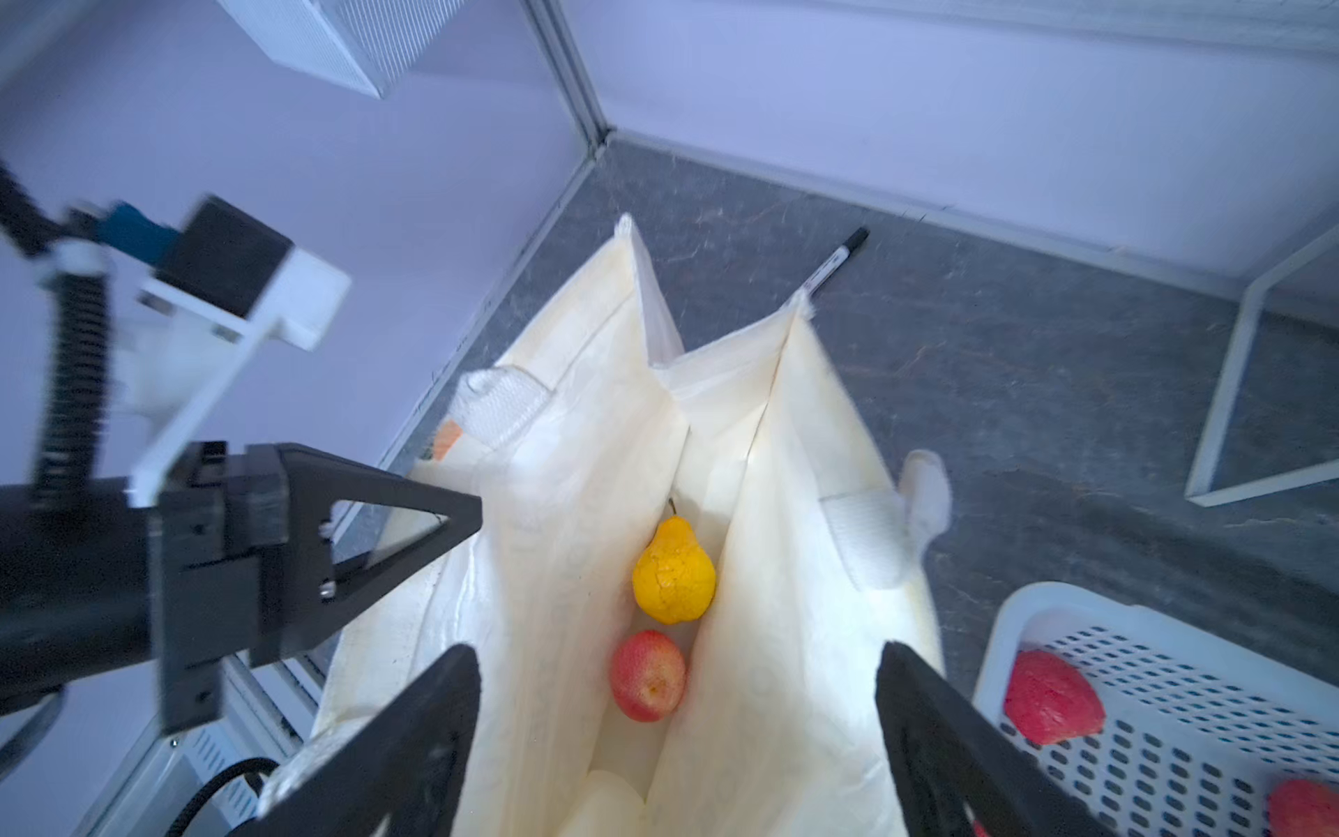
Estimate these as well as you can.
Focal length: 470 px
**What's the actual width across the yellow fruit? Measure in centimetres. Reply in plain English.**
The span of the yellow fruit from edge to edge is 6.6 cm.

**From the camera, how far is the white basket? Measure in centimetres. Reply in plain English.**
The white basket is at a depth of 29.3 cm.

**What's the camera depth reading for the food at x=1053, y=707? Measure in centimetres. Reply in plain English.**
The distance between the lens and the food at x=1053, y=707 is 30.0 cm.

